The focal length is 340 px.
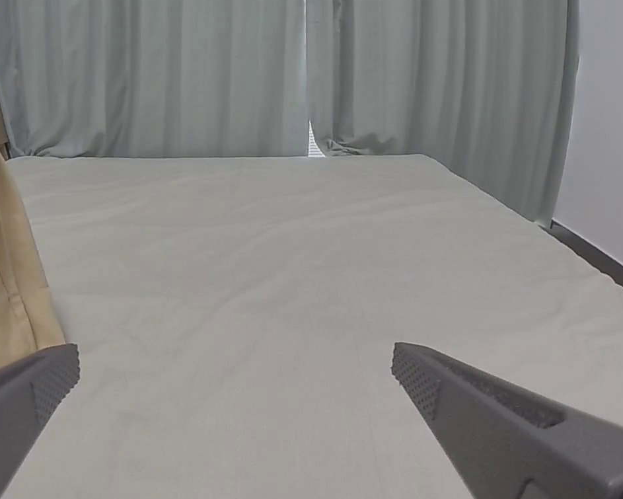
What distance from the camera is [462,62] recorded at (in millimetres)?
1329

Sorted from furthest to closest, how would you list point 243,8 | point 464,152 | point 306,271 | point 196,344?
point 464,152, point 243,8, point 306,271, point 196,344

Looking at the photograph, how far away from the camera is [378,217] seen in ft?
2.963

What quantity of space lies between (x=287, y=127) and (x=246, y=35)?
0.418m

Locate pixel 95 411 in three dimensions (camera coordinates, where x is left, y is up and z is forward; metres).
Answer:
(0.245, -0.208, 0.350)

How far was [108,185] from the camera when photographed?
0.986 m

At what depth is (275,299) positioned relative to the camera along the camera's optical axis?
0.578m

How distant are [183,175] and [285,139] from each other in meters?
0.491

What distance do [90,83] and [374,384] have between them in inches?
58.95

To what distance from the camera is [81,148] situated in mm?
1246

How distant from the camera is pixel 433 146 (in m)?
1.527

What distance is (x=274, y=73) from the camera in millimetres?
1261

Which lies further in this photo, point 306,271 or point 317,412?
point 306,271

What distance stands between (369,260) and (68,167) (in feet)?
3.972

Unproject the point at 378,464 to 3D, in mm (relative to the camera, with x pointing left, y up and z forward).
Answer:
(-77, -226, 346)

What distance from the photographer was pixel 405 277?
2.176ft

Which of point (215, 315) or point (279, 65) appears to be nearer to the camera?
point (215, 315)

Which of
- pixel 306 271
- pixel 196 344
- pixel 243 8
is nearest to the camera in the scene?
pixel 196 344

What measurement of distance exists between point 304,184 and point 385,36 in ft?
2.381

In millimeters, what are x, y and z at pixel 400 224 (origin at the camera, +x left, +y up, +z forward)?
(-226, 59, 878)

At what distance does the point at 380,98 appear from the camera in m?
1.358

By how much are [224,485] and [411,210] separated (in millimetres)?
817
